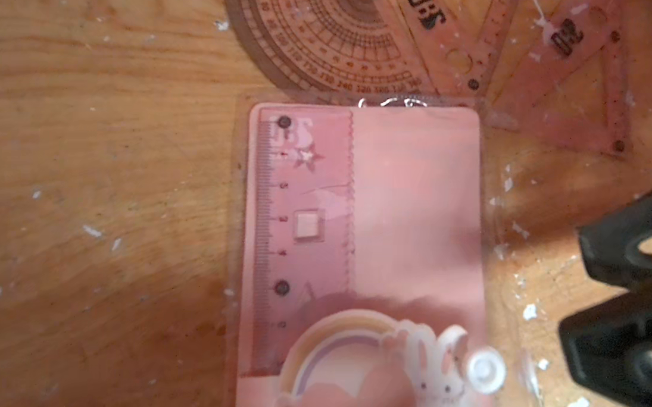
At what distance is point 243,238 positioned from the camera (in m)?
0.132

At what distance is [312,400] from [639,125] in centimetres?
16.3

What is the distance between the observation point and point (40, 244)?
130 mm

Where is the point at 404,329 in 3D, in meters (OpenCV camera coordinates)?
(0.024, 0.035, 0.116)

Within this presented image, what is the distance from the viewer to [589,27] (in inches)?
6.24

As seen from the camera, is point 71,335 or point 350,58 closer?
point 71,335

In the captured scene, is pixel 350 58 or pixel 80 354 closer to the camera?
pixel 80 354

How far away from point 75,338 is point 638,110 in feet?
0.708

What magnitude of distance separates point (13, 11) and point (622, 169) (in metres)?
0.219

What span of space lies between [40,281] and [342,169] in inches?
3.56

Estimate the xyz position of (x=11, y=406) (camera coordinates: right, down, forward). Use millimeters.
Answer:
(-80, 50, 120)

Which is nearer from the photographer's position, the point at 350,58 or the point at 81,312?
the point at 81,312

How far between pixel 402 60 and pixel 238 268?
90 millimetres

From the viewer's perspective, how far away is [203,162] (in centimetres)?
13.7

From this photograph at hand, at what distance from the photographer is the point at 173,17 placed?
0.483 feet

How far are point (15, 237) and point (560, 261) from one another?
6.77 inches

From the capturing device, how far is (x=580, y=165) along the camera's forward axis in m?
0.144

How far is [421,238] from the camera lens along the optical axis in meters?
0.135

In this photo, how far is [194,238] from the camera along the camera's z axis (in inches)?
5.18

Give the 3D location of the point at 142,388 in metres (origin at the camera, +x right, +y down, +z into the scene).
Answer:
(-0.050, 0.049, 0.122)

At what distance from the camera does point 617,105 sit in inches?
5.94
